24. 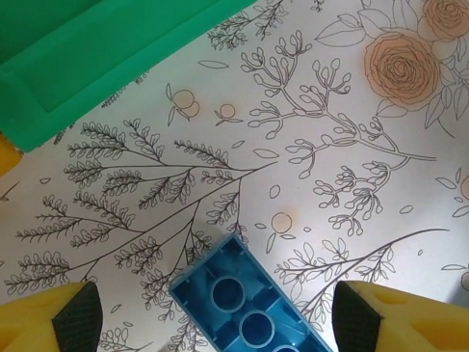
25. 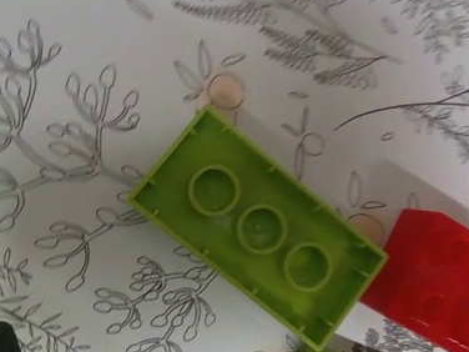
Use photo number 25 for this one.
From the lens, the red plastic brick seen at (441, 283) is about 12.5 cm away.
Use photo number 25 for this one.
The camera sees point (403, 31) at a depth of 14.7 cm.
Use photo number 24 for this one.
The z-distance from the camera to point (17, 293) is 14.5 cm.
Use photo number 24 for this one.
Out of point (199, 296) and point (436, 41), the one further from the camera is point (436, 41).
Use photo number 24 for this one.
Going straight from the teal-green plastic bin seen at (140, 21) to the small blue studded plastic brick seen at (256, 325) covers 11.7 cm.
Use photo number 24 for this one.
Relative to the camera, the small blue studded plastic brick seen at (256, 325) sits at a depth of 14.0 cm.
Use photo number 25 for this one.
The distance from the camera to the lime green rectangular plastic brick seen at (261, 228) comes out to 12.9 cm.
